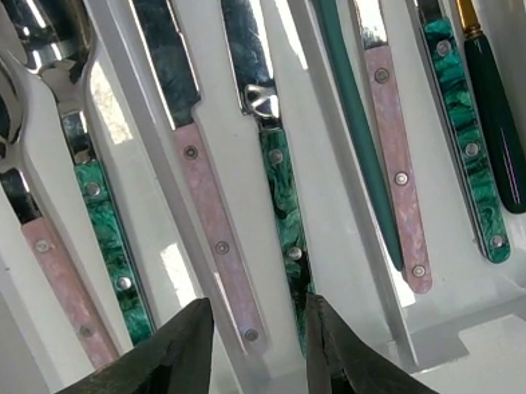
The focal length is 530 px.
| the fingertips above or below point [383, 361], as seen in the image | above |
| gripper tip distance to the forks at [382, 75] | 5 inches |
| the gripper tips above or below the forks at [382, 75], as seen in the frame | below |
